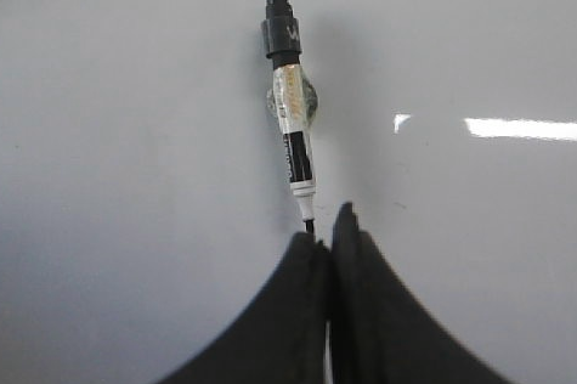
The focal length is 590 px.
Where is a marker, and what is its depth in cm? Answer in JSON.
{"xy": [290, 97], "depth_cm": 33.7}
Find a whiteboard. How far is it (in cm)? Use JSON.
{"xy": [576, 9], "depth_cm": 36.4}
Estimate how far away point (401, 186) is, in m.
0.36
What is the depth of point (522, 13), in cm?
36.5
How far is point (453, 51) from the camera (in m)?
0.36
